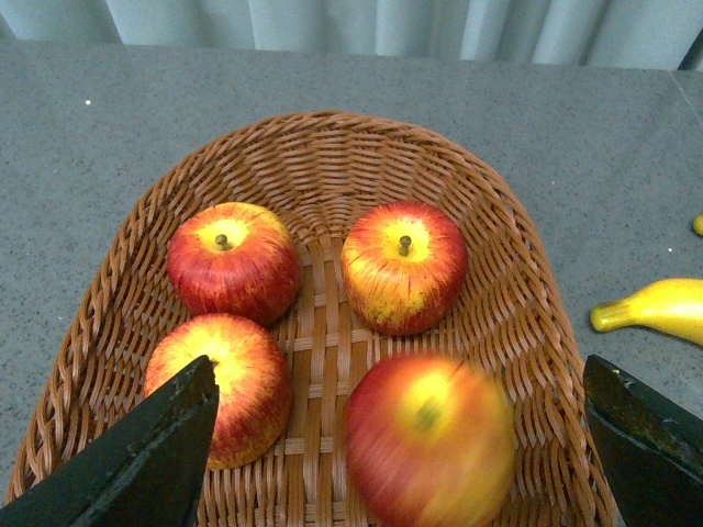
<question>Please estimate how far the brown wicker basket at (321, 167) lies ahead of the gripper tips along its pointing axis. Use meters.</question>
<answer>0.240 m from the fingertips.</answer>
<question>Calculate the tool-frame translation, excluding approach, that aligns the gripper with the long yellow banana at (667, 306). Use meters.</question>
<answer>The gripper should go 0.185 m right and 0.084 m down.</answer>
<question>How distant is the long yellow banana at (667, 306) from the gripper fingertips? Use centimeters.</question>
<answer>I'd put it at 24.8 cm.</answer>
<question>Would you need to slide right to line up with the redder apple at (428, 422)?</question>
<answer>yep</answer>
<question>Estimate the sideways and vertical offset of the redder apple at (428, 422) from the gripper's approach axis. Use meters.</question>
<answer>Aligning the claw with the redder apple at (428, 422) in the end effector's frame takes 0.020 m right and 0.062 m down.</answer>
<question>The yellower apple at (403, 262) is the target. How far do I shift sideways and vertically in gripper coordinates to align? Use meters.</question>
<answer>Aligning the claw with the yellower apple at (403, 262) in gripper coordinates takes 0.018 m right and 0.040 m down.</answer>
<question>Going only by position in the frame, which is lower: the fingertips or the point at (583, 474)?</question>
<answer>In the frame, the point at (583, 474) appears lower than the fingertips.</answer>
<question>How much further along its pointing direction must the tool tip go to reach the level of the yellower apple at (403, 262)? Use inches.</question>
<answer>That'd be 4.7 in.</answer>
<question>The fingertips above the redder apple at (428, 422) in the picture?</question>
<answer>Yep.</answer>
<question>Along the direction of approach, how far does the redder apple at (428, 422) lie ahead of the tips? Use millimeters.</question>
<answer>The redder apple at (428, 422) is 36 mm ahead.</answer>
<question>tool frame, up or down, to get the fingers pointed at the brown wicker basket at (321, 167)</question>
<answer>Move the gripper down.</answer>
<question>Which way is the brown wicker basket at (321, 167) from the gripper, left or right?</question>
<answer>Left, no doubt.</answer>
